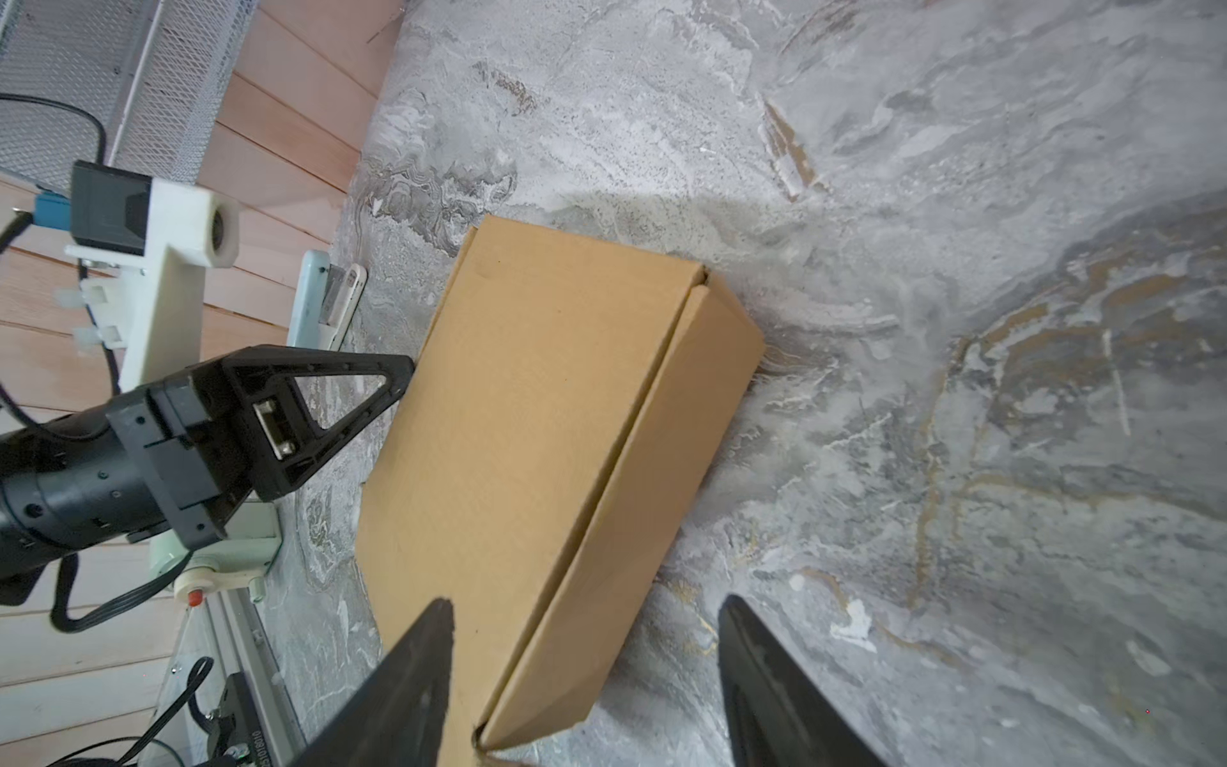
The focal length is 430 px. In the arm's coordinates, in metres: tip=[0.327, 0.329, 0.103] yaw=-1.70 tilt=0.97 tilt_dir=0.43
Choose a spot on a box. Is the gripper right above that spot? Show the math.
Box: at (594, 347)
Where the gripper would land: (734, 584)
Gap right in the image ≈ -0.014 m
Gap up in the image ≈ 0.071 m
Image right, in the arm's axes = (cos(yaw), sin(yaw)) = (cos(-1.70), sin(-1.70)) = (-0.129, -0.992)
Image up, in the arm's axes = (-sin(yaw), cos(yaw)) = (0.992, -0.129)
Move = gap right × image right + gap up × image up = -0.014 × (-0.129, -0.992) + 0.071 × (0.992, -0.129) = (0.072, 0.005) m
Goal = tip + move = (0.327, 0.329) + (0.072, 0.005) = (0.399, 0.334) m
Length of the move = √(0.072² + 0.005²) = 0.072 m
Lined up (within 0.02 m)? 0.072 ≥ 0.02, so no
